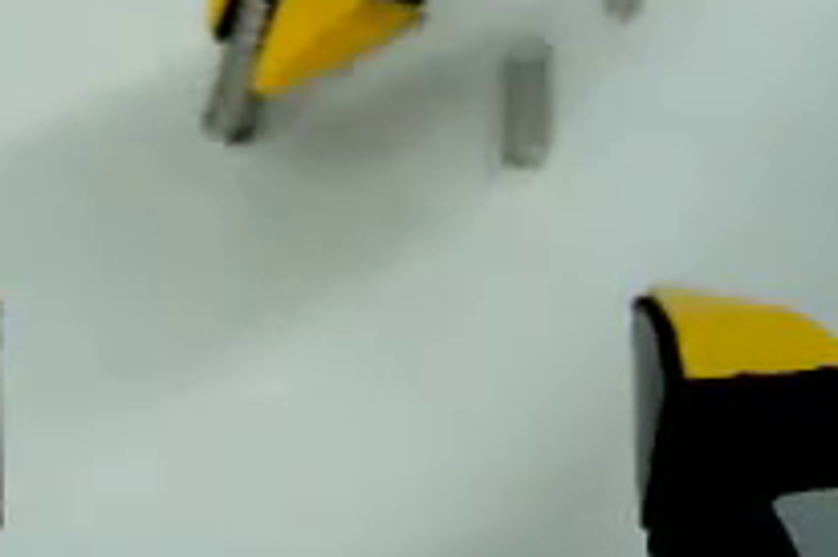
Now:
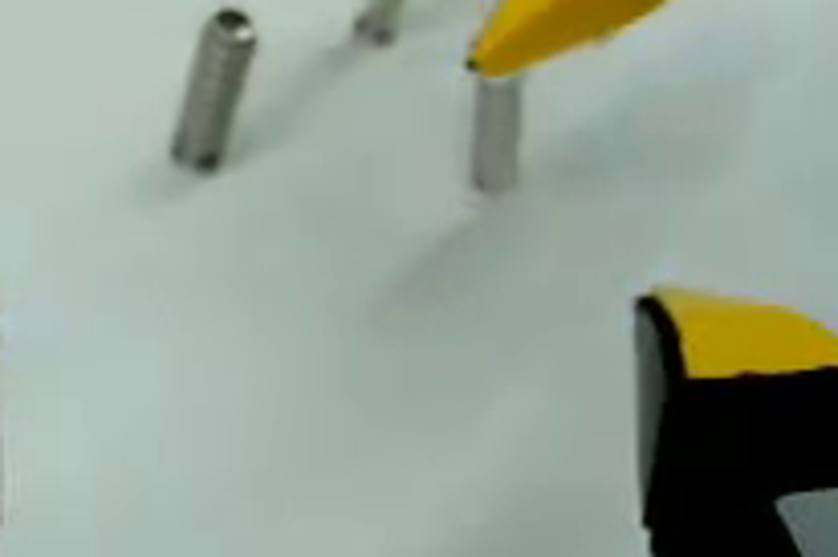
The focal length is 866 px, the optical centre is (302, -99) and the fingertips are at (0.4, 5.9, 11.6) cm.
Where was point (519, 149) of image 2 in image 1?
[542, 125]
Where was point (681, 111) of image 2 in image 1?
[703, 87]
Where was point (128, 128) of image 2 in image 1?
[140, 109]
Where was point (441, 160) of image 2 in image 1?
[461, 136]
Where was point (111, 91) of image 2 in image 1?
[128, 73]
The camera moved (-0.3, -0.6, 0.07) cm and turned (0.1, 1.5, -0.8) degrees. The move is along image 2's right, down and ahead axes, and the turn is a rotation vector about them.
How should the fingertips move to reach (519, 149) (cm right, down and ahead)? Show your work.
Match in image 1: (542, 125)
Lens distortion: too large to triangulate
Depth by eye ~ 28.7 cm
Right of the camera ~ 7.6 cm
Down from the camera ~ 8.7 cm
From the fingertips = (right, down, depth) - fingertips = (7.6, 8.7, 28.7) - (0.4, 5.9, 11.6) = (7.2, 2.8, 17.1) cm
Between the fingers? no
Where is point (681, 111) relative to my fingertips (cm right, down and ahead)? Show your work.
Match in image 1: (703, 87)
Lens distortion: too large to triangulate
Depth by eye ~ 32.4 cm
Right of the camera ~ 15.6 cm
Down from the camera ~ 8.6 cm
From the fingertips = (right, down, depth) - fingertips = (15.6, 8.6, 32.4) - (0.4, 5.9, 11.6) = (15.2, 2.7, 20.8) cm
Between the fingers? no
